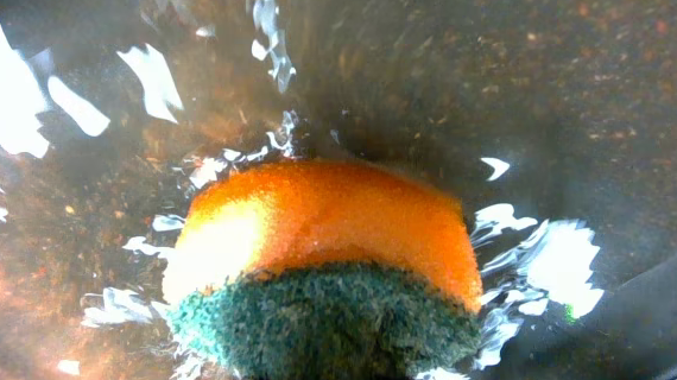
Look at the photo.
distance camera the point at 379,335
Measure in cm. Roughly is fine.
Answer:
7
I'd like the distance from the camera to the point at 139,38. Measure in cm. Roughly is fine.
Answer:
6
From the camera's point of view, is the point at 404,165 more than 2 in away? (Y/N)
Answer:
Y
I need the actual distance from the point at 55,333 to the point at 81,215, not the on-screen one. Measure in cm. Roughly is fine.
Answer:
4
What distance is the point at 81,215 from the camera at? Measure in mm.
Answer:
80
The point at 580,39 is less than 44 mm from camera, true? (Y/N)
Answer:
N
